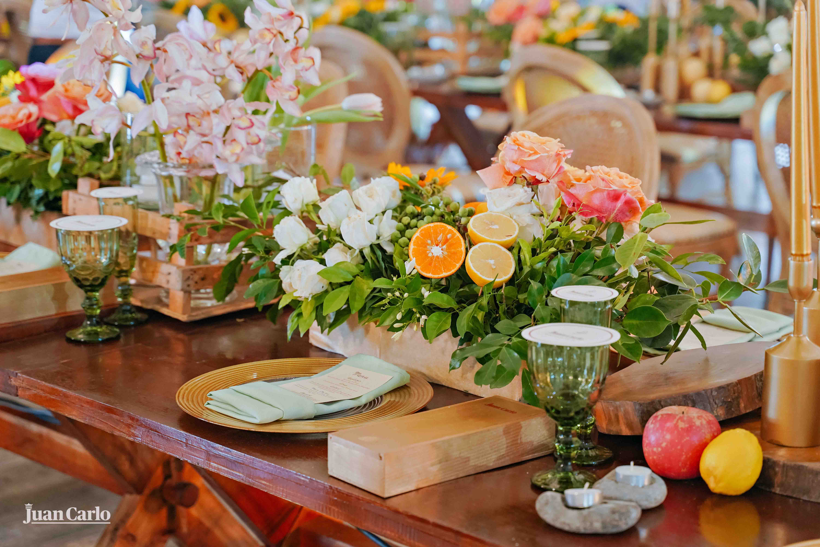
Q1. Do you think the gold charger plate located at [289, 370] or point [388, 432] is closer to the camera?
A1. point [388, 432]

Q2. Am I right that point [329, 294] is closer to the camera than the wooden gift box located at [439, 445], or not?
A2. no

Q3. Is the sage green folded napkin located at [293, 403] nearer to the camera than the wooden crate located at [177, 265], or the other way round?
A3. the sage green folded napkin

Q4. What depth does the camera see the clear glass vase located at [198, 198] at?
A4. around 2.23 metres

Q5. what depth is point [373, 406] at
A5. around 1.72 metres

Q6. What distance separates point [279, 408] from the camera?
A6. around 1.66 metres

